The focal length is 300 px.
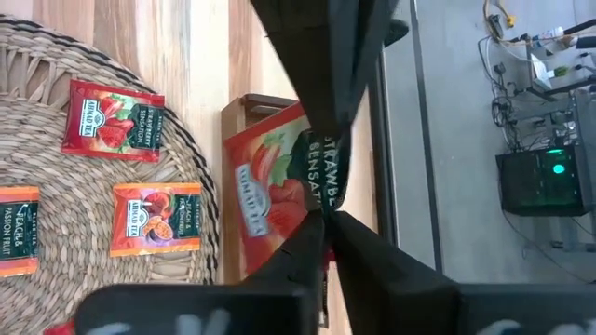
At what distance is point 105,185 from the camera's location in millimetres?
269

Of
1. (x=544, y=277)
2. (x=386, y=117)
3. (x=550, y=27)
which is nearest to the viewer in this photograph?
(x=386, y=117)

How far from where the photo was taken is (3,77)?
241 mm

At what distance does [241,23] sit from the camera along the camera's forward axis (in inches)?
14.57

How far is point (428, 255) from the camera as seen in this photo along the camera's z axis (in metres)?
1.830

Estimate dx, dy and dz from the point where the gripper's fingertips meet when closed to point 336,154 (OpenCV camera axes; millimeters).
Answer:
(2, -24, -4)

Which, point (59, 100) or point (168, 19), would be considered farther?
point (168, 19)

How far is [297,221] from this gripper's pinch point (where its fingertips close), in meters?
0.014

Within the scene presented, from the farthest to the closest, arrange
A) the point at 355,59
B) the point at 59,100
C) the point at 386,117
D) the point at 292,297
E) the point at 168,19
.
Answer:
the point at 386,117 → the point at 168,19 → the point at 59,100 → the point at 355,59 → the point at 292,297

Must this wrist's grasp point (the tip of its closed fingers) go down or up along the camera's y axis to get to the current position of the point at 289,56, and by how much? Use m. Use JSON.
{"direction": "up", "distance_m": 0.054}

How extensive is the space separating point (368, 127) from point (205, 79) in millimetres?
251

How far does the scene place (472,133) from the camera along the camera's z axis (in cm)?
227.7

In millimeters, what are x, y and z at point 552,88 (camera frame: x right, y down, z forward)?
(2238, -710, 2658)

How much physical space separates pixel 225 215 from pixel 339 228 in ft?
0.807

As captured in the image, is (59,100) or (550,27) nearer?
(59,100)

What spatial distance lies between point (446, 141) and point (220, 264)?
210.2 centimetres

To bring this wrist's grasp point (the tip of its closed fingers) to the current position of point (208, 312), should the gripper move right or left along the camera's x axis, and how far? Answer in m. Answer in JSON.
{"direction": "left", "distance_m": 0.022}

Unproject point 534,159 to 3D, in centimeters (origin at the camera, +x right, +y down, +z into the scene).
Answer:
(171.8, -6.8, 220.4)

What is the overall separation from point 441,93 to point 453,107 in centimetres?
14.4

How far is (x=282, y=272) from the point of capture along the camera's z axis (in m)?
0.064

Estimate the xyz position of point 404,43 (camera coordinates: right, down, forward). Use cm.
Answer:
(69.7, -83.9, 201.2)

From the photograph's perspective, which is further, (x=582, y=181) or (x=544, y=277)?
(x=544, y=277)

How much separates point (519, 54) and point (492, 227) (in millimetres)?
1711

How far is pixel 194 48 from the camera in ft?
1.094

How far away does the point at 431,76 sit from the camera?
2108mm

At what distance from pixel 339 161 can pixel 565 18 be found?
4211 millimetres

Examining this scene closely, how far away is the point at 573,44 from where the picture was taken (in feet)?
8.916
